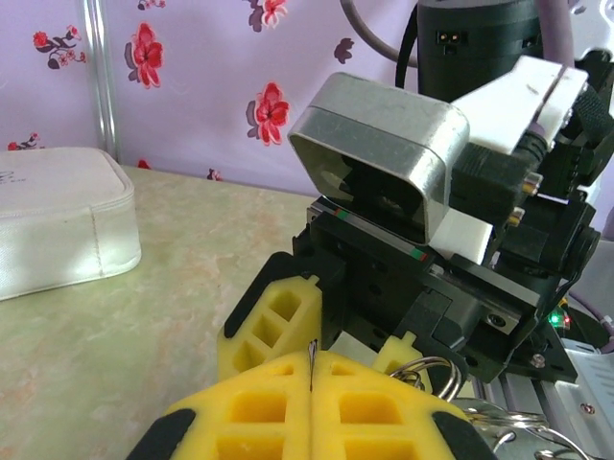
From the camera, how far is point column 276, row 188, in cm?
79.1 centimetres
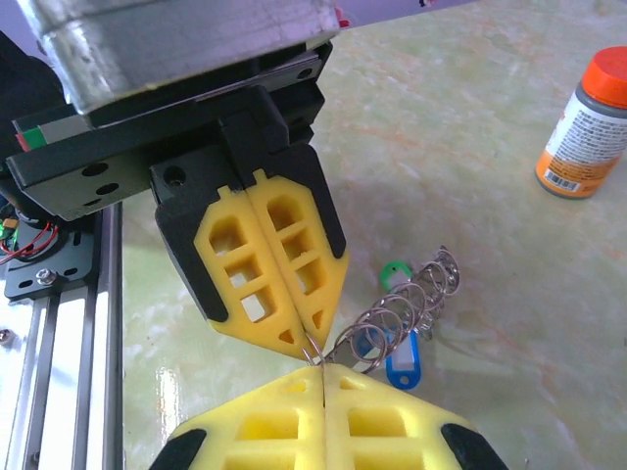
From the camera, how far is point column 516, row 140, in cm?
37.9 centimetres
